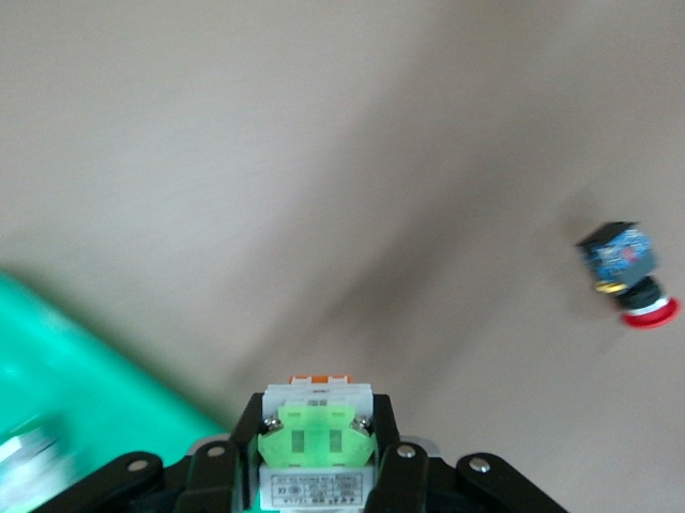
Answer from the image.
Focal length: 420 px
what's the real distance the spot at (19, 270) to the spot at (218, 241)
Measure in millimeters. Roughly is fine. Answer in a sentence.
Answer:
The distance separating the spot at (19, 270) and the spot at (218, 241) is roughly 126 millimeters.
Quick one: depth of the spot at (599, 324)? Measure in millimeters. Roughly is fine. Answer in a sentence.
Answer:
From the viewpoint of this photo, the spot at (599, 324) is 334 millimeters away.
How far is the spot at (19, 270) from me, looking through this camera? Measure in millimeters. Roughly is fine. Answer in a sentence.
Answer:
The range from the camera to the spot at (19, 270) is 263 millimeters.
the spot at (642, 43) vs the spot at (104, 22), which is further away
Answer in a sentence.
Answer:
In this photo, of the spot at (642, 43) and the spot at (104, 22), the more distant one is the spot at (642, 43).
Estimate the distance from the camera to the spot at (273, 153). Measure in millimeters. Roughly is fine. Answer in a sentence.
Answer:
From the viewpoint of this photo, the spot at (273, 153) is 275 millimeters away.
